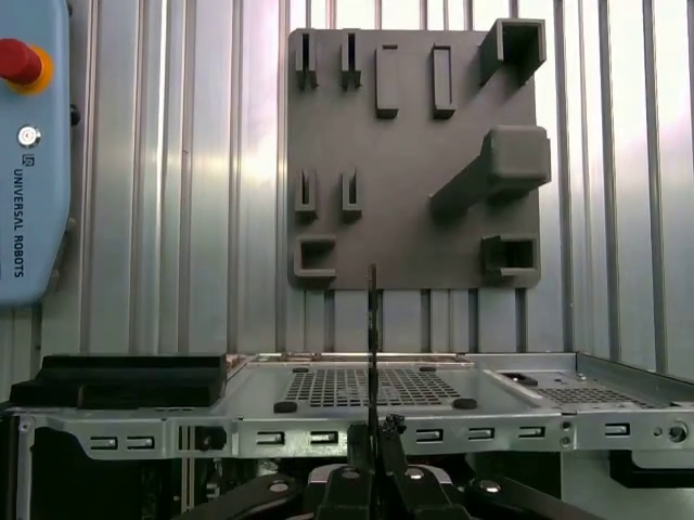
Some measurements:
1. whats closer to the camera the spot at x=90, y=56 or the spot at x=204, y=456
the spot at x=204, y=456
2. Are the camera and the spot at x=252, y=209 separated by more than 20 centimeters?
yes
3. i need the depth for the spot at x=99, y=298
(Unit: centimeters)
approx. 34.3 centimeters
4. Measure how far the spot at x=432, y=268 and the spot at x=204, y=456 are from each other. (Unit: centimeters)
approx. 22.9 centimeters
5. Can you tell how far the spot at x=352, y=263 is from the camera (centimeters)?
approx. 34.8 centimeters
6. Is the spot at x=103, y=288 less than 60 centimeters away from where the picture was taken?
yes
7. Determine whether the spot at x=432, y=268 is located at a distance greater than 20 centimeters from the camera.
yes
8. dist the spot at x=99, y=298 to the spot at x=352, y=263 (centimeters)?
approx. 20.6 centimeters
